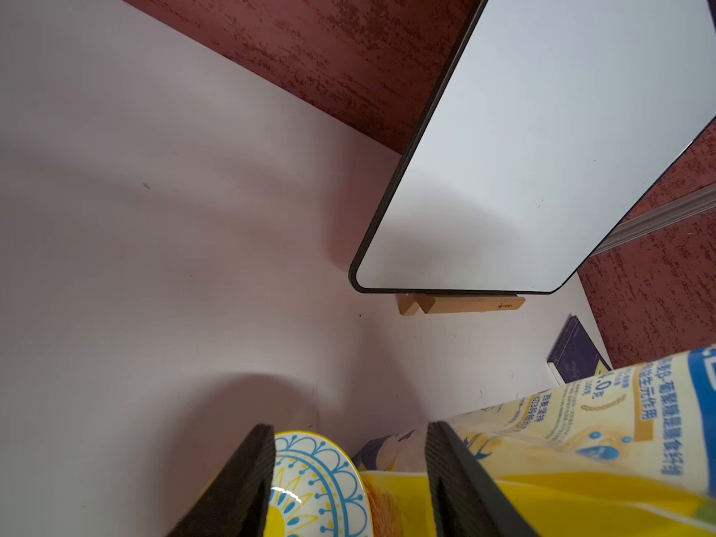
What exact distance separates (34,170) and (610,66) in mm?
439

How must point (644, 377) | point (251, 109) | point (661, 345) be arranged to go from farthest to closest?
1. point (661, 345)
2. point (251, 109)
3. point (644, 377)

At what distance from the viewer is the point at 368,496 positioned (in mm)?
212

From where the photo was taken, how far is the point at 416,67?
396 millimetres

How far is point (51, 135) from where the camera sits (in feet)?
0.740

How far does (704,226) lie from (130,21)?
103.4 cm

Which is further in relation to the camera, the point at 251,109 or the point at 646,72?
the point at 251,109

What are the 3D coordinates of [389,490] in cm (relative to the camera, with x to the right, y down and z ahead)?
(1.9, 12.8, 18.7)

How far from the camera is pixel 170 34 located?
0.324 meters

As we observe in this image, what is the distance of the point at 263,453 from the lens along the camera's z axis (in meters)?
0.084

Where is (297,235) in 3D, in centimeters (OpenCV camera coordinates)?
(-6.5, -3.4, 32.2)

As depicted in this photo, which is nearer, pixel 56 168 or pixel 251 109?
pixel 56 168

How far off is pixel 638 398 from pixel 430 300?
181 mm

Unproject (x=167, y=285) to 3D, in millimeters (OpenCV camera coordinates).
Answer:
(-150, 13, 234)

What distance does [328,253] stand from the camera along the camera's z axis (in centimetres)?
33.7

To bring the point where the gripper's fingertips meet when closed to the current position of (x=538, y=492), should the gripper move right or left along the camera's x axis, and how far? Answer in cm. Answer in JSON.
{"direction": "right", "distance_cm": 7.5}

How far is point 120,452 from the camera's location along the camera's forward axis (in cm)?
18.5

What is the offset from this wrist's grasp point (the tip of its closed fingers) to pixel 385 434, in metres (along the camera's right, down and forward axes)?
(0.028, 0.101, 0.200)

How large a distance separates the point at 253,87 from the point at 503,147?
29.8 cm

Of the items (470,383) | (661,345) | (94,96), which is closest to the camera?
(94,96)

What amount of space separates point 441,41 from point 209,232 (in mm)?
346

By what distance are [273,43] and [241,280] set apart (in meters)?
0.287

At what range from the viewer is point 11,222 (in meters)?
0.195

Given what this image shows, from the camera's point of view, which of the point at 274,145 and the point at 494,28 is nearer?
the point at 494,28

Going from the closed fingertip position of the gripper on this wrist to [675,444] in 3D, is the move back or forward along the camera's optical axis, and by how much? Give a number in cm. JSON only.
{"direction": "forward", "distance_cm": 3.3}

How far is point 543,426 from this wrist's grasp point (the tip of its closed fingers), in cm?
14.5

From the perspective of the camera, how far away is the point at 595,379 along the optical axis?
0.187 m
